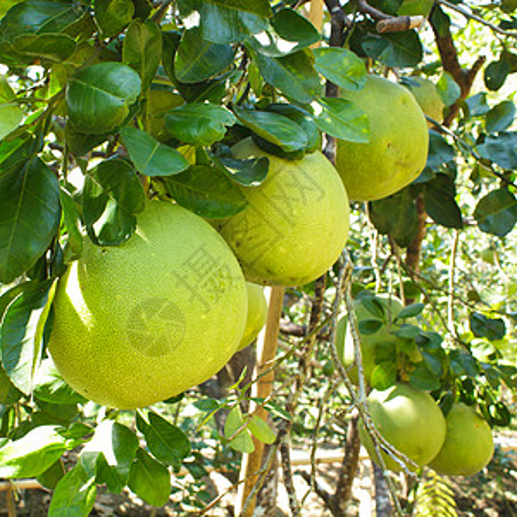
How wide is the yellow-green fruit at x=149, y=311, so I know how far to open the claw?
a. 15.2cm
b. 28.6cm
a
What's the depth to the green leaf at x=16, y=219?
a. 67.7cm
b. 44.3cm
a
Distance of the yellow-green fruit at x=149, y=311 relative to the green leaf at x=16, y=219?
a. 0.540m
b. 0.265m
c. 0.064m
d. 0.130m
d
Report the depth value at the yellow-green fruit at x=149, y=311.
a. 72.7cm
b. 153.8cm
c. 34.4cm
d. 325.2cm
a
